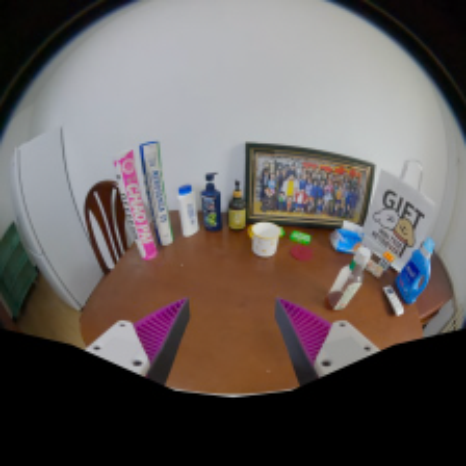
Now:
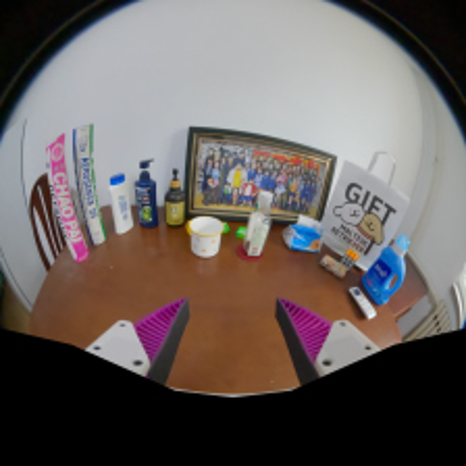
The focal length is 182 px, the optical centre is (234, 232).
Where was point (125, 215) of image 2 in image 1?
[192, 220]
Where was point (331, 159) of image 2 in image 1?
[370, 167]
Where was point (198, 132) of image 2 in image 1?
[254, 147]
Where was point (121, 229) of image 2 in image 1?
[188, 232]
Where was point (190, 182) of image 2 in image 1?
[250, 191]
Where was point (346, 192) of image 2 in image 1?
[383, 198]
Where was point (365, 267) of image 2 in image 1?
[398, 268]
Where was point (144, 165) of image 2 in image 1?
[209, 177]
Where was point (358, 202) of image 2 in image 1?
[394, 208]
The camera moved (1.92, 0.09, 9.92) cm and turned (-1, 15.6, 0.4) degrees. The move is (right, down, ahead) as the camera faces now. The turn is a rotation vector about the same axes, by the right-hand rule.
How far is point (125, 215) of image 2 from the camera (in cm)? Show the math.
Match in image 1: (192, 220)
Lens distortion: too large to triangulate
Depth by eye: about 53.5 cm
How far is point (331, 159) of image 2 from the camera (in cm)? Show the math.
Match in image 1: (370, 167)
Lens distortion: too large to triangulate
Depth by eye: about 64.0 cm
